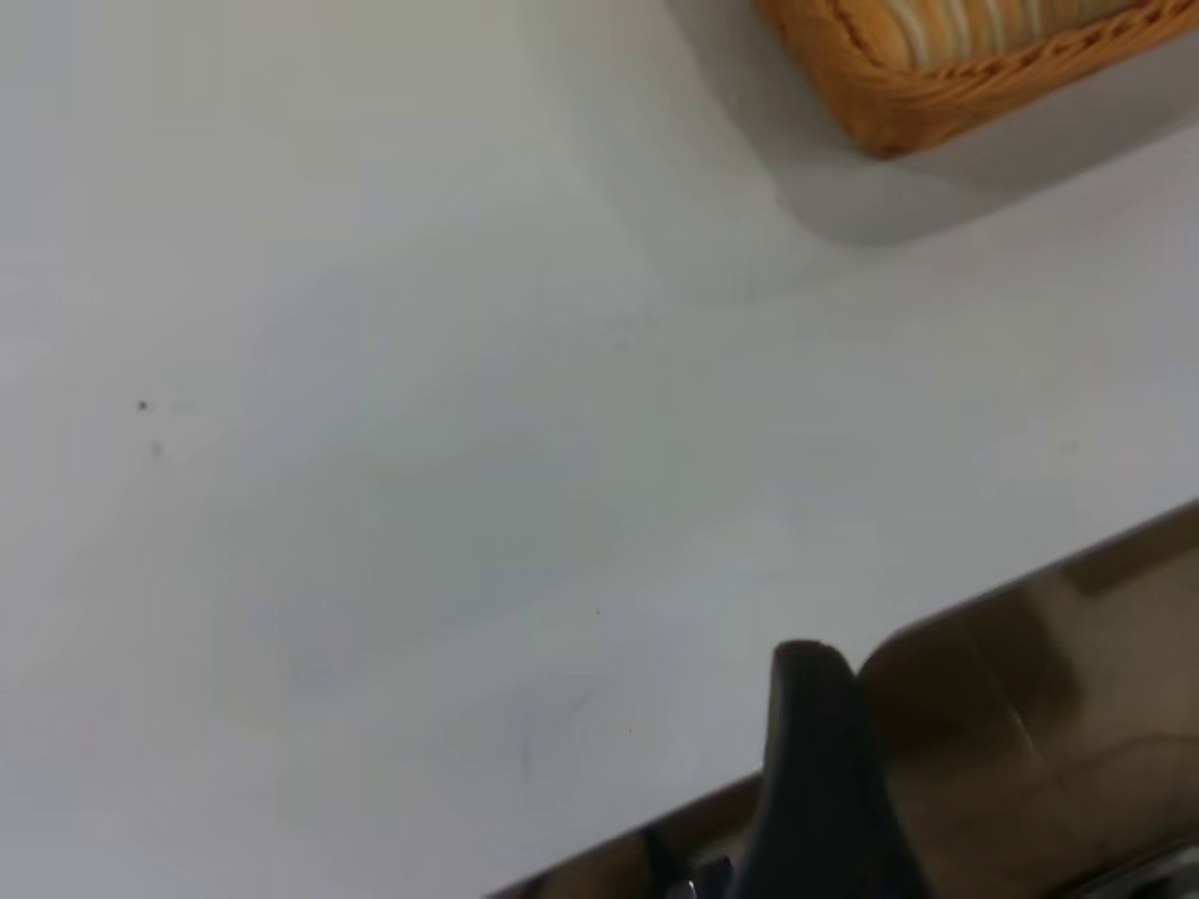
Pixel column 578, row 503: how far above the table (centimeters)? ~0.0 cm
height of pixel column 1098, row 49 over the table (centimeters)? ~8.9 cm
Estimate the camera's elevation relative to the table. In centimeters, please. ~41.4 cm
